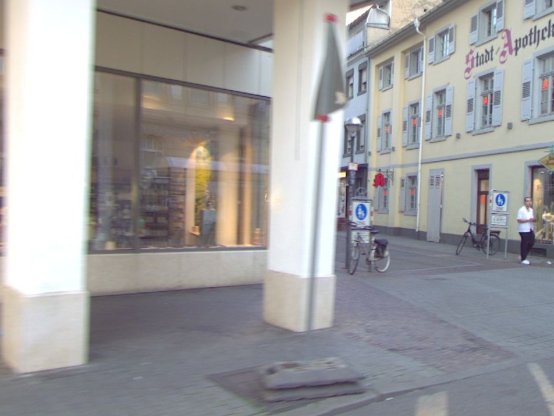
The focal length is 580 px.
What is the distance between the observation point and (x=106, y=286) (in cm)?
894

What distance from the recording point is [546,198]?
65.5 ft

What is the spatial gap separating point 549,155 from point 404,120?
1310cm

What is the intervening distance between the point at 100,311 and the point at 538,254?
1571 cm

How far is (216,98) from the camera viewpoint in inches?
426

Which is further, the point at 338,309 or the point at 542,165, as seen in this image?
the point at 542,165

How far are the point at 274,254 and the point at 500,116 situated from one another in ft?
55.4

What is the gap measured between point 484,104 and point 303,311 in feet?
61.3

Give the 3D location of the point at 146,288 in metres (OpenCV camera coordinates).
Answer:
(-2.06, 1.23, 9.30)

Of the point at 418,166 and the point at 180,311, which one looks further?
the point at 418,166

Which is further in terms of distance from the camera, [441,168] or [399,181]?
[399,181]

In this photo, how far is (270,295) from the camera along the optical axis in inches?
287

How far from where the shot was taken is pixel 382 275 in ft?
41.1

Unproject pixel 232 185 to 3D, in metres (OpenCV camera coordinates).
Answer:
(-0.90, -0.43, 11.82)

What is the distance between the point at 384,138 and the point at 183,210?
63.1 feet

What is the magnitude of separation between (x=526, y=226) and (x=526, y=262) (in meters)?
1.00

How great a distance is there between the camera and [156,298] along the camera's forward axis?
893 cm

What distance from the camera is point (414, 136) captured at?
2967 centimetres

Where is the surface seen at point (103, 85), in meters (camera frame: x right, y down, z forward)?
(-2.79, -1.88, 9.59)

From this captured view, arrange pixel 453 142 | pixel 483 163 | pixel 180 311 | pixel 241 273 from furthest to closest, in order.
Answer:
pixel 453 142 → pixel 483 163 → pixel 241 273 → pixel 180 311

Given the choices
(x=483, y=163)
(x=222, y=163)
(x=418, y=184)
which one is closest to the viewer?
(x=222, y=163)

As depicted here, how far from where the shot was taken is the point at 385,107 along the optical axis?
1280 inches

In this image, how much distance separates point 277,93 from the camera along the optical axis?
726 cm
